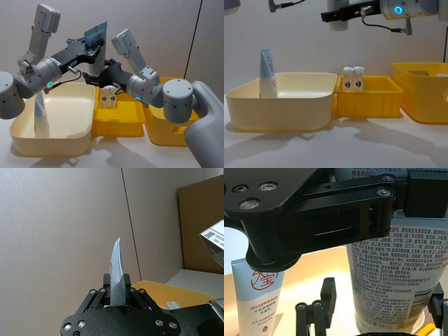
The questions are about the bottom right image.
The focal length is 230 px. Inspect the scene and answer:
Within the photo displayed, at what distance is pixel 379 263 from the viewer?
0.115 meters

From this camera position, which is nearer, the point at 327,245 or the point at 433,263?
the point at 327,245

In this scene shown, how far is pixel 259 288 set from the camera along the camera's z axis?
32.3cm

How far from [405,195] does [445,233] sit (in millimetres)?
30

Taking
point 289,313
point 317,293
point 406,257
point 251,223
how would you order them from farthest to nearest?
point 317,293 → point 289,313 → point 406,257 → point 251,223

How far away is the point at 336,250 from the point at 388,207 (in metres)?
0.452

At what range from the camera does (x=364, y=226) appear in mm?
81

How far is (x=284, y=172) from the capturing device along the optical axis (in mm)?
81

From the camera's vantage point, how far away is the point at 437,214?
8.2cm

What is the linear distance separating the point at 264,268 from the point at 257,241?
0.012m

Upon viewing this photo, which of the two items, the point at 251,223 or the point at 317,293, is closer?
the point at 251,223

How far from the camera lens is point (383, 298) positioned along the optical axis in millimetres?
134

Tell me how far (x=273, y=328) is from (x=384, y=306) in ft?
1.074

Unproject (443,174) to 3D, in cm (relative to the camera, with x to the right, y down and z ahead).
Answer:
(3.7, -2.7, 7.5)

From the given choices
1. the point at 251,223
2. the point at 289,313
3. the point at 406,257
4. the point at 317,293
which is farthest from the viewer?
the point at 317,293

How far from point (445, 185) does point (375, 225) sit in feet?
0.092

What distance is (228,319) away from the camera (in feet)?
1.368

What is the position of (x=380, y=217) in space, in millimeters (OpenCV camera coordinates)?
(16, -12, 79)

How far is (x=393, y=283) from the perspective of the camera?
12.3 cm

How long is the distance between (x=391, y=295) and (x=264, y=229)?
8.4 cm

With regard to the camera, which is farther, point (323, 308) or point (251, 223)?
point (323, 308)

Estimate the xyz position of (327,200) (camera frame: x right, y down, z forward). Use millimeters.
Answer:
(-3, -17, 77)

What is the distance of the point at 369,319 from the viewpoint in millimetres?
150
